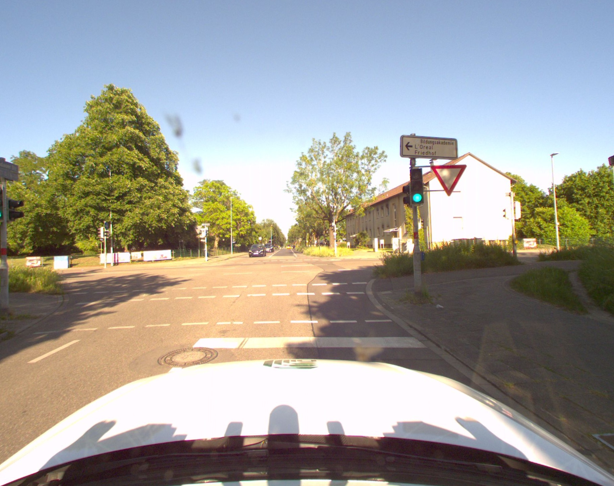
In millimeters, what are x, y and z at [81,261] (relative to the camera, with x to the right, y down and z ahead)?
(-20733, 1721, 28530)

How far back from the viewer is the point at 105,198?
26.4m

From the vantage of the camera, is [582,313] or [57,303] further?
[57,303]

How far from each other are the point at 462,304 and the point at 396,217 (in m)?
38.0

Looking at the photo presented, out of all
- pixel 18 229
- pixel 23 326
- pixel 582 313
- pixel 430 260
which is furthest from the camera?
pixel 18 229

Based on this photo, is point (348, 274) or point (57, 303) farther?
point (348, 274)

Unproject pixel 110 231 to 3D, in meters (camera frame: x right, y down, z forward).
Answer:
(-17.05, -0.98, 26.99)

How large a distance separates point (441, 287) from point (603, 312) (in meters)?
3.35

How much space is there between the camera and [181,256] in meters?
31.8

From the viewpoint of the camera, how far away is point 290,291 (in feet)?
32.1

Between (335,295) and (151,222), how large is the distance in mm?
23311

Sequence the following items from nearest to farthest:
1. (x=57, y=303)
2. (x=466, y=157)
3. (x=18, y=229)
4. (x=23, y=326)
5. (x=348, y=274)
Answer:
1. (x=23, y=326)
2. (x=57, y=303)
3. (x=348, y=274)
4. (x=18, y=229)
5. (x=466, y=157)

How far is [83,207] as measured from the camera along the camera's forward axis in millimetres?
25311

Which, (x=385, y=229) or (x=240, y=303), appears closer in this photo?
(x=240, y=303)

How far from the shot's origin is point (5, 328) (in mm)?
5972

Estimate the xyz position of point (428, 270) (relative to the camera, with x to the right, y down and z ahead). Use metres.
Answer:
(4.43, 0.98, 12.38)

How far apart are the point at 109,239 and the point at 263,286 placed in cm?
2652

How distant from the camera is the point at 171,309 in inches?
299

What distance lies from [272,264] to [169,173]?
1723 centimetres

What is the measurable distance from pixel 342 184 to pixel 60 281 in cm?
2558

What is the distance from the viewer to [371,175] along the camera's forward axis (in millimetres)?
35623

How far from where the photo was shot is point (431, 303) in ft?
24.3

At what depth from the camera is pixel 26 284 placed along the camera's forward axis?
10.9 meters
